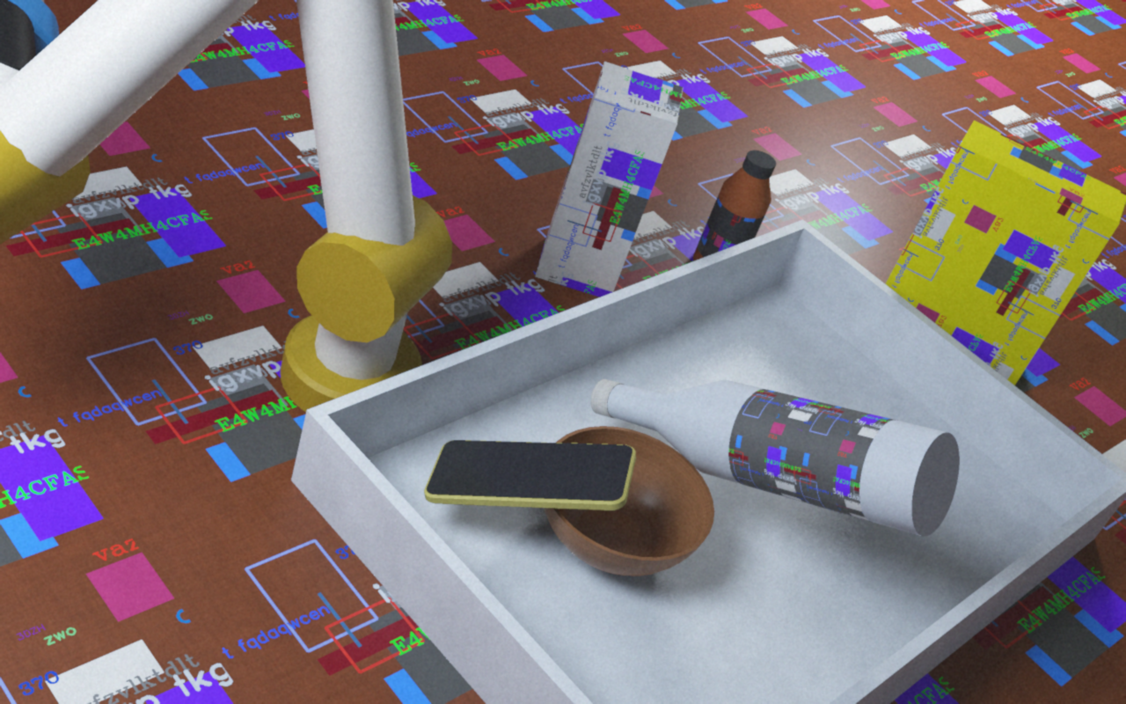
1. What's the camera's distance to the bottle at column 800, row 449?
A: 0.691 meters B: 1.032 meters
B: 1.032 meters
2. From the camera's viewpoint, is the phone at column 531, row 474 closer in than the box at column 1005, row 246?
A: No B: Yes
B: Yes
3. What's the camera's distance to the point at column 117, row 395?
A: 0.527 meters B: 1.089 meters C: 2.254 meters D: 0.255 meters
B: 1.089 meters
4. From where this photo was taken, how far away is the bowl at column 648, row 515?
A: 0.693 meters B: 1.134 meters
B: 1.134 meters
